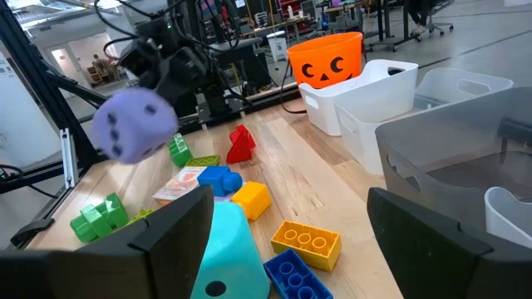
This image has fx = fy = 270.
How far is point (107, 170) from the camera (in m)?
0.62
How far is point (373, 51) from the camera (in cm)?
430.4
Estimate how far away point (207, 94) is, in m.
0.71
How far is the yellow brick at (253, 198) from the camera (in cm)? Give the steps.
Actual size ≈ 4.1 cm
Opposite edges: (242, 187), (264, 209)
Size in the image = √((264 − 242)² + (209 − 187)²) = 31 px
Depth = focal length × actual size / size in the image = 270 × 4.1 / 31 = 35.7 cm
